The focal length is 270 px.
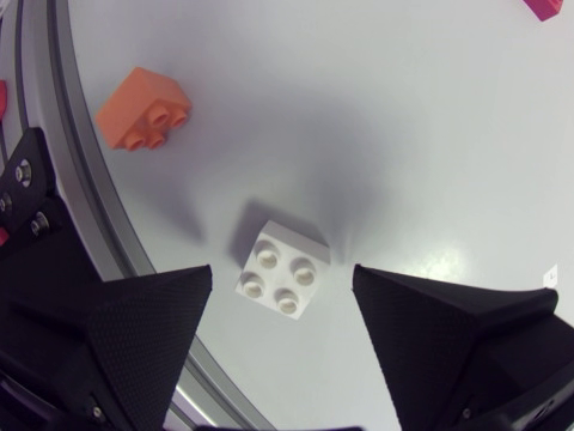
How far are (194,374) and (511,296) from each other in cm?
15.6

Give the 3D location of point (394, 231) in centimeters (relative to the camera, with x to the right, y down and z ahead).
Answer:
(4.9, 0.8, 11.9)

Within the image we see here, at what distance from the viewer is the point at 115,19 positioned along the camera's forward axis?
10.8 centimetres

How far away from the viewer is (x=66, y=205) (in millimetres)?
97

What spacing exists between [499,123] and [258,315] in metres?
0.16

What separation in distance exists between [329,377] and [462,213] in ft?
0.40

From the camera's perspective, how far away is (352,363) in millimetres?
141

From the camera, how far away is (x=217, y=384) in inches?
5.67

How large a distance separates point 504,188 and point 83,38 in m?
0.27

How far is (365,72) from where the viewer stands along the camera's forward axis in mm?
103

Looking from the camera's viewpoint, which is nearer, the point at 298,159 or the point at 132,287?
the point at 132,287

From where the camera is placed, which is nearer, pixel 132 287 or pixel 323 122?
pixel 132 287

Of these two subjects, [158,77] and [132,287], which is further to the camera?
[158,77]

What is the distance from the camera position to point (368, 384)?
0.14 meters

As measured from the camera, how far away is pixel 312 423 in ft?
0.53

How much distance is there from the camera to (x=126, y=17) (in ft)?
0.35

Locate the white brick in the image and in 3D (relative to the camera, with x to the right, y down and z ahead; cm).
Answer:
(281,269), at (-0.2, 2.2, 11.0)

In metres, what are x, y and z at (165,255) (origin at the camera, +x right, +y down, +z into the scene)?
(-0.067, 0.023, 0.139)

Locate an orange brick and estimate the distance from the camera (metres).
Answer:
[144, 110], 0.088 metres
